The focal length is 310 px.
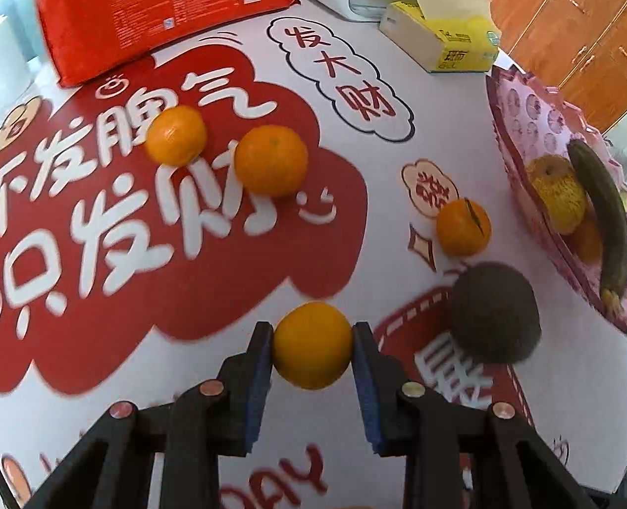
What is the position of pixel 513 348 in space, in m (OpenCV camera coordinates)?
(0.115, 0.054, 0.141)

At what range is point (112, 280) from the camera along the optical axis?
0.504 feet

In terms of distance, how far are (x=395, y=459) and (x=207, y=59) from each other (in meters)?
0.353

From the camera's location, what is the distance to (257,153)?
0.163 metres

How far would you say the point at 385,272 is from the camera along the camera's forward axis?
187 millimetres

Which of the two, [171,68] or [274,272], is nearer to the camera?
[274,272]

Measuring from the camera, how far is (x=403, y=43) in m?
0.290

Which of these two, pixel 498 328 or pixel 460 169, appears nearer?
pixel 498 328

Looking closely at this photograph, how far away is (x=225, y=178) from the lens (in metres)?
0.191

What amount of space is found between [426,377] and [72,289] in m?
0.228

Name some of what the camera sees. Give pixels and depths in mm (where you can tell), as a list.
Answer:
- stem (475, 217): 171 mm
- dark avocado (495, 311): 136 mm
- pink fruit tray (537, 117): 248 mm
- yellow tissue box (448, 37): 245 mm
- yellow fruit (556, 193): 181 mm
- dark banana (603, 212)

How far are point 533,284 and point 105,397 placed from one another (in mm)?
319

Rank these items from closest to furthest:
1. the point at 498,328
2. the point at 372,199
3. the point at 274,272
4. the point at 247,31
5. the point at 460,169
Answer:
the point at 498,328 < the point at 274,272 < the point at 372,199 < the point at 460,169 < the point at 247,31

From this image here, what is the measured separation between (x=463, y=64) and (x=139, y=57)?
368mm

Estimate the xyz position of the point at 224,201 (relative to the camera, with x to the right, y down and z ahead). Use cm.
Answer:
(-5.6, -3.3, 18.5)

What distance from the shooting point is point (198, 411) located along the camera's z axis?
66 mm

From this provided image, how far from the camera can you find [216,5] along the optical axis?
0.225m

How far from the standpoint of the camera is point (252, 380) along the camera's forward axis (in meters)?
0.083
